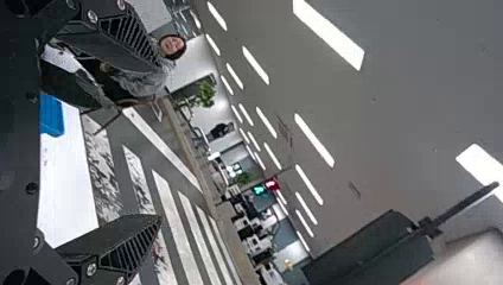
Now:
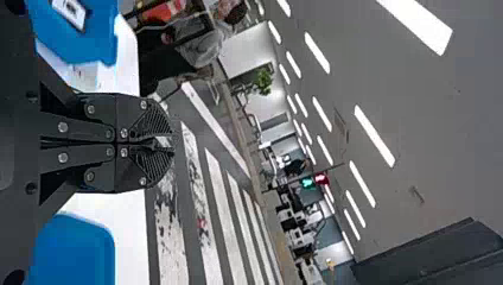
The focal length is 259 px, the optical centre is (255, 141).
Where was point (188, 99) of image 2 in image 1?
[128, 120]
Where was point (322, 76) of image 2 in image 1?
[262, 87]
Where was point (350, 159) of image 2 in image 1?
[296, 163]
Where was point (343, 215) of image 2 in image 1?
[296, 216]
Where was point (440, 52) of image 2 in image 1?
[358, 68]
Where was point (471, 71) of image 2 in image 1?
[382, 83]
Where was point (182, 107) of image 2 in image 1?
[123, 131]
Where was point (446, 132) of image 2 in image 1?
[371, 134]
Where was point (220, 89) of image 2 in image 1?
[161, 105]
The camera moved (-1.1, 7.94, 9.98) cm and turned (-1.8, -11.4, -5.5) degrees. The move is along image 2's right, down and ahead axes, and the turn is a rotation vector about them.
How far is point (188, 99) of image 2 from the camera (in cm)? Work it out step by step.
Same point in image 1: (128, 120)
Lens distortion: small
Corrected for the turn = (128, 120) rotated by (1.8, 11.4, 5.5) degrees = (189, 105)
Disparity in y = 105 - 99 = 6 px, too small to triangulate
Depth ≈ 422.9 cm
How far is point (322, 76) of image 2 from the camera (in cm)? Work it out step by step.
Same point in image 1: (262, 87)
Lens distortion: small
Corrected for the turn = (262, 87) rotated by (1.8, 11.4, 5.5) degrees = (321, 80)
Disparity in y = 80 - 76 = 4 px, too small to triangulate
Depth ≈ 606.5 cm
